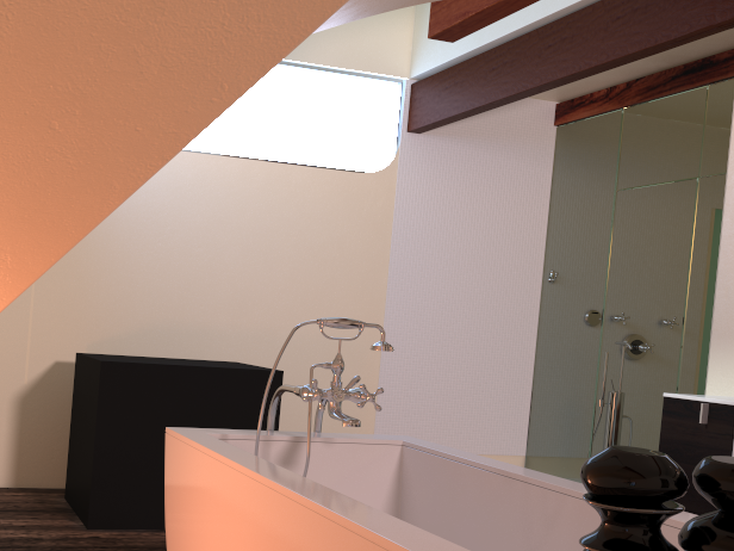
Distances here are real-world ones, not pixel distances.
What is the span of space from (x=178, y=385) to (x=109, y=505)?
0.62 meters

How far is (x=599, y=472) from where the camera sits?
1.24 meters

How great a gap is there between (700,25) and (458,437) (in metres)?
3.16

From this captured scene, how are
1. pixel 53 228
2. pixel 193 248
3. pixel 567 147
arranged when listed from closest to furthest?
pixel 53 228, pixel 193 248, pixel 567 147

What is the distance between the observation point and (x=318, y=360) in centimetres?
624

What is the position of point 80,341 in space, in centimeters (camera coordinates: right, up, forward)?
(-157, -36, 568)

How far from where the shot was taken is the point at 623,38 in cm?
464

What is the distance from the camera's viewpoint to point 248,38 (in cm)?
152

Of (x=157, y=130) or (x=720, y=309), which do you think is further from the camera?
(x=720, y=309)

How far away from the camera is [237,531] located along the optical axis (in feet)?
7.74

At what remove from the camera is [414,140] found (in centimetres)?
653

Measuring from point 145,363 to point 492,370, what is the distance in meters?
2.68

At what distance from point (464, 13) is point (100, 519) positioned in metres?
2.67

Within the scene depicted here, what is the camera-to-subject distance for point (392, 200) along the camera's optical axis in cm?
646

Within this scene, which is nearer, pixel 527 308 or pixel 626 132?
pixel 626 132

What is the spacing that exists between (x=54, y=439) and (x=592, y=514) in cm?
398

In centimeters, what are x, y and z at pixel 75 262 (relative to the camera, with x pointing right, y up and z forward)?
(-159, 7, 568)

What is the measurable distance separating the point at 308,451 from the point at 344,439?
0.28m

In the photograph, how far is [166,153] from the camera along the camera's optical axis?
1704 millimetres

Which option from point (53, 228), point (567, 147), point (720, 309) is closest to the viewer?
point (53, 228)

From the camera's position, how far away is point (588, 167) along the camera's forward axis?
6553 millimetres

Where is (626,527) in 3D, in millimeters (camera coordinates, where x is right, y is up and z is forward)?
(301, -293, 1238)

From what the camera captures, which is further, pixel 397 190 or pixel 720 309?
pixel 397 190
